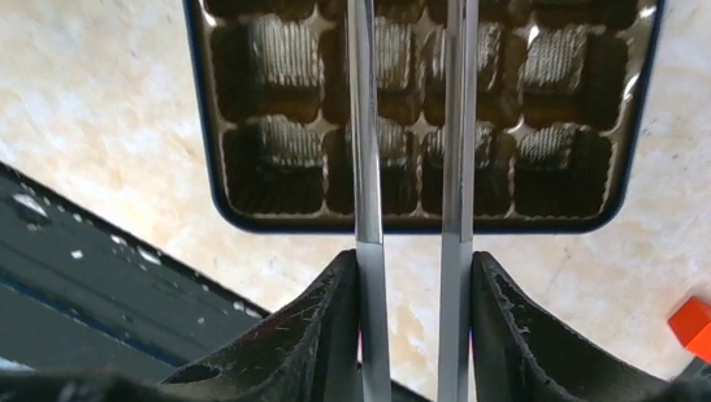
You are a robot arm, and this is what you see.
**Estimate the camera's range to the spot at (x=660, y=342). A rough figure will do.**
35 centimeters

**Let me know the depth of the spot at (x=70, y=16). A rough figure will do.**
28 centimeters

**Please identify which of the spot at (x=29, y=59) and the spot at (x=102, y=329) is nearest the camera.**
The spot at (x=29, y=59)

**Relative to the camera, is the spot at (x=173, y=46) farther off than the spot at (x=430, y=76)?**
Yes

**How far does the spot at (x=86, y=233) lie from the point of view of this shot? A rough figure will do.**
34 centimeters

**How far would I have to move to get from the spot at (x=70, y=16) to the spot at (x=430, y=76) in a straight line? A rough figure will do.**
17 centimeters

